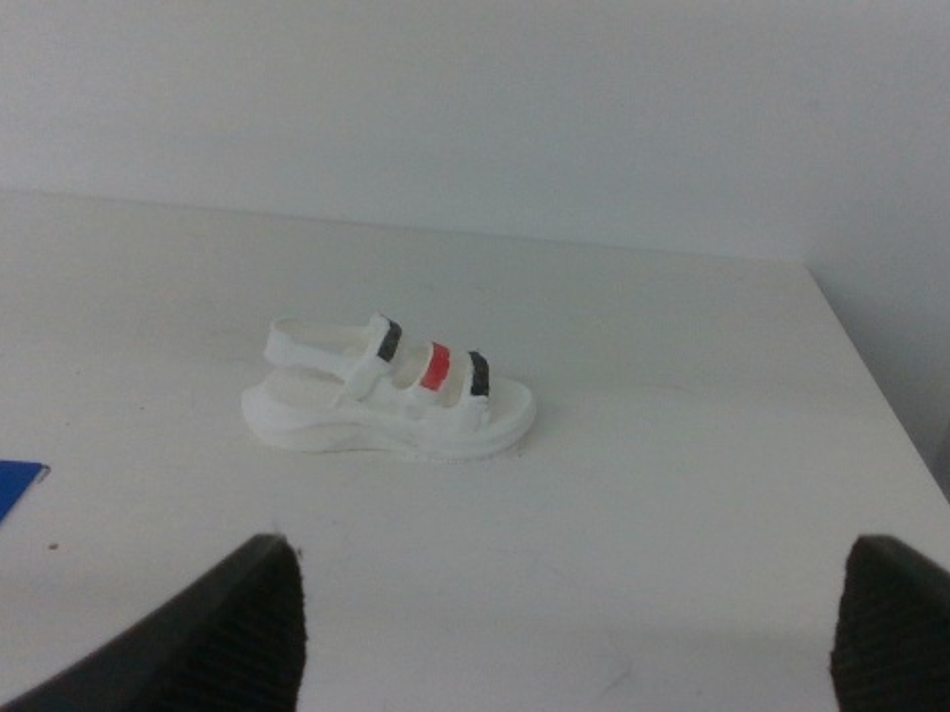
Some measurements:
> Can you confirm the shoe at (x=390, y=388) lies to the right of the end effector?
No.
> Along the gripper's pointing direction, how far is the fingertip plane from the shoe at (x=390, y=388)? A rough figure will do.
Still 0.28 m.
